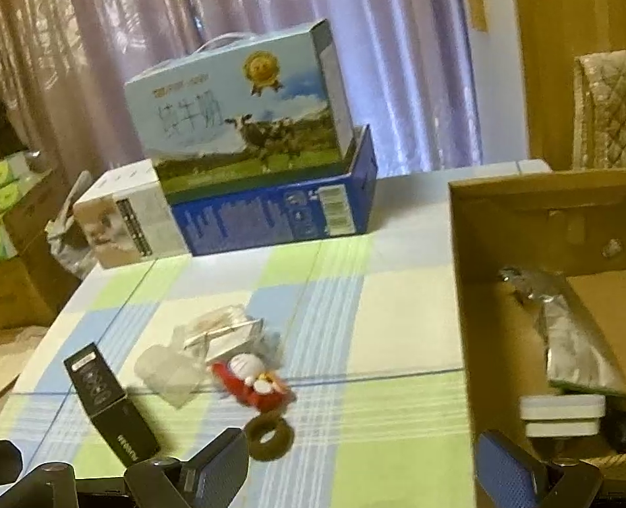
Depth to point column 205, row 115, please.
The depth is 63.8 centimetres.
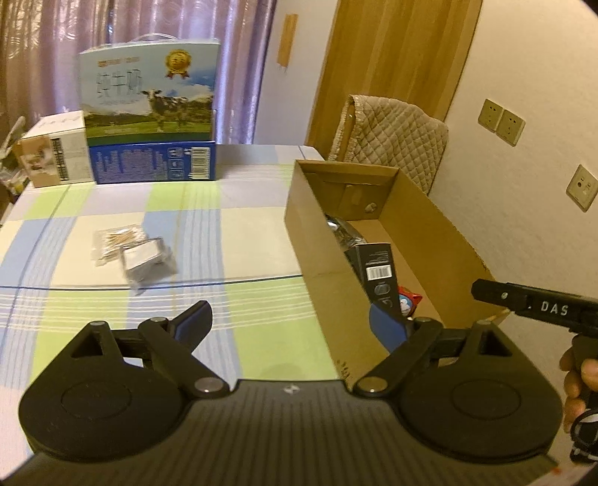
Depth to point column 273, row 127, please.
The depth is 114.7 centimetres.
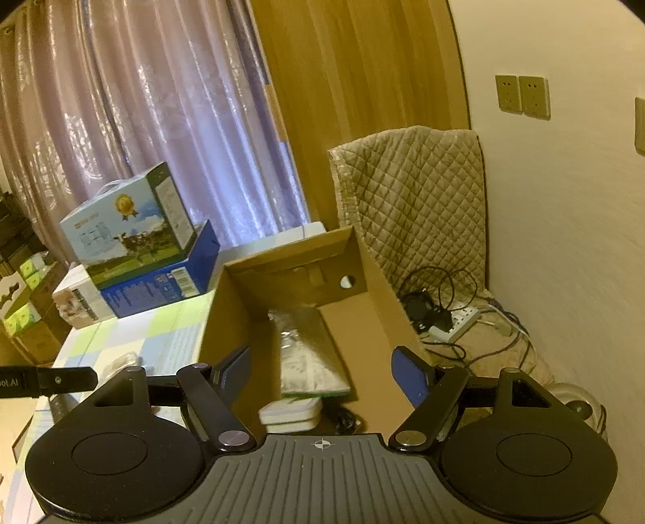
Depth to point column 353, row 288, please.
The depth is 50.6 centimetres.
